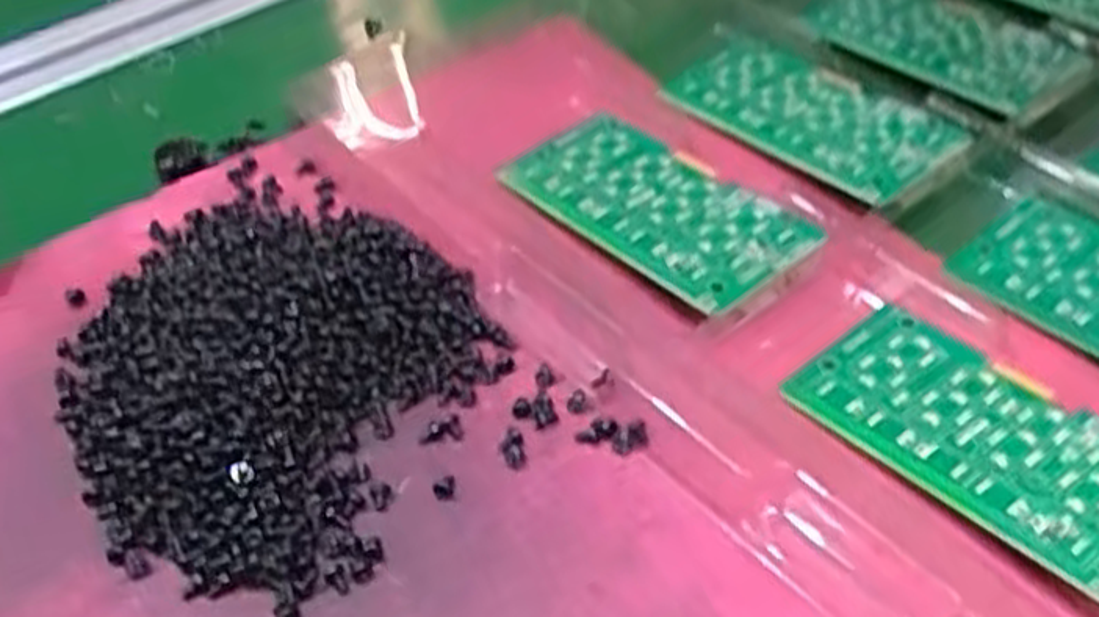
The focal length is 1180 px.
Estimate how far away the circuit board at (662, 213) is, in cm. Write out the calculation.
Edge pixels: (499, 170), (824, 239)
Real span ≈ 9.8 cm
Span in the image = √((824 − 499)² + (239 − 170)²) = 332 px
Distance from the camera = focal length × real span / span in the image = 1180 × 9.8 / 332 = 34.8 cm
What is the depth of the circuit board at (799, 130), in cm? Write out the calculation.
Edge pixels: (696, 59), (935, 177)
Real span ≈ 8.6 cm
Span in the image = √((935 − 696)² + (177 − 59)²) = 267 px
Distance from the camera = focal length × real span / span in the image = 1180 × 8.6 / 267 = 38.0 cm
